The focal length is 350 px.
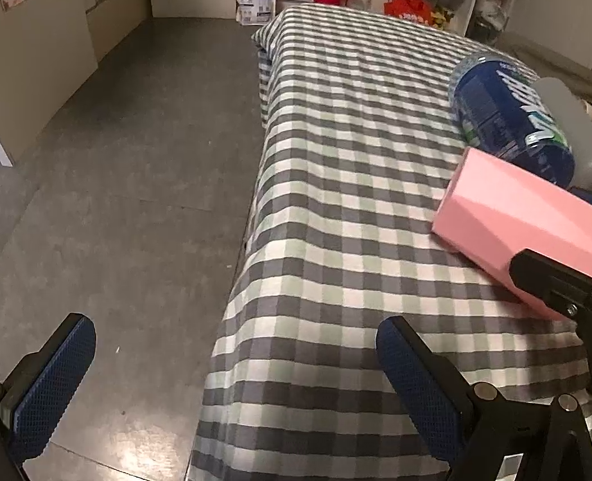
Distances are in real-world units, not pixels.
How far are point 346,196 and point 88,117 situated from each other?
3.621 feet

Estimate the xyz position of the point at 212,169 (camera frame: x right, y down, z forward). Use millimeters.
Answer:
(-217, -186, 878)

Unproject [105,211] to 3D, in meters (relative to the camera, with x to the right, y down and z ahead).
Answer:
(-0.466, -0.069, 0.756)

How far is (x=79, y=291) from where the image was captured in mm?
633

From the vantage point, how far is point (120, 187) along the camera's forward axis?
2.630ft

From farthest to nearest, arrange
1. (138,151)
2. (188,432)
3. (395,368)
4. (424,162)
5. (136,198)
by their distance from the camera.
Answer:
(138,151)
(136,198)
(188,432)
(424,162)
(395,368)

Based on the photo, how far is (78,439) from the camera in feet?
1.548

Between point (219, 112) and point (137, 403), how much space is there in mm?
862

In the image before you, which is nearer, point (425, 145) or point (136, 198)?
point (425, 145)

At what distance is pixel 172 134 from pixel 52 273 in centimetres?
52.9

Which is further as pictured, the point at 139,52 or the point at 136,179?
the point at 139,52

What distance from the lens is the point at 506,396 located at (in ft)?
0.453

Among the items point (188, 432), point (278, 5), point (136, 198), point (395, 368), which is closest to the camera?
point (395, 368)

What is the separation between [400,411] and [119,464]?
58.7 centimetres

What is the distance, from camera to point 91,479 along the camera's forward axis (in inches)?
17.24

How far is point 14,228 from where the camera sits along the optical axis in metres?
0.679

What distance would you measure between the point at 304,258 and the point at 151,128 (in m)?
0.959

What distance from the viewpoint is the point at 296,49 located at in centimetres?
28.4

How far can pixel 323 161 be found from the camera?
20.3 centimetres

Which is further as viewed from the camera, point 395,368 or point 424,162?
point 424,162

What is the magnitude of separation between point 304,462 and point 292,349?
4.8cm

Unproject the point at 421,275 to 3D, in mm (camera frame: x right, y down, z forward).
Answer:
(65, 18, 170)

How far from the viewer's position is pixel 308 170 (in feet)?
0.637
